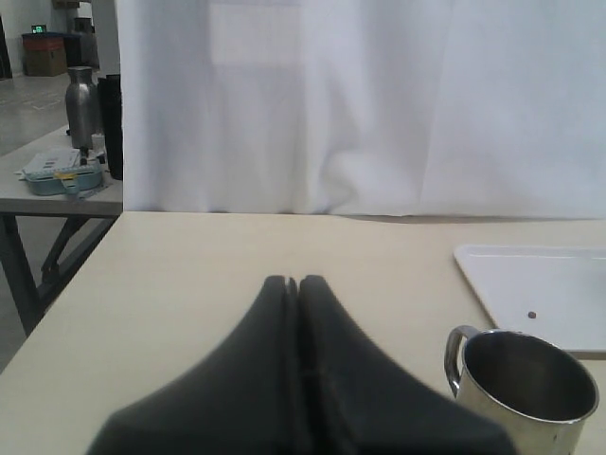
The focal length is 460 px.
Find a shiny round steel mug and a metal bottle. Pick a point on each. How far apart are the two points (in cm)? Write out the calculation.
Shiny round steel mug: at (518, 379), depth ≈ 32.8 cm
Metal bottle: at (80, 95), depth ≈ 102.4 cm
Gap across the image ≈ 72.7 cm
Depth gap = 102.4 − 32.8 = 69.6 cm
Straight-line distance = √(gap across the image² + depth gap²) = √(72.7² + 69.6²) = 100.6 cm
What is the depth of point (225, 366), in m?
0.07
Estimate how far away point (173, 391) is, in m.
0.06
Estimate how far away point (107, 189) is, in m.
0.84
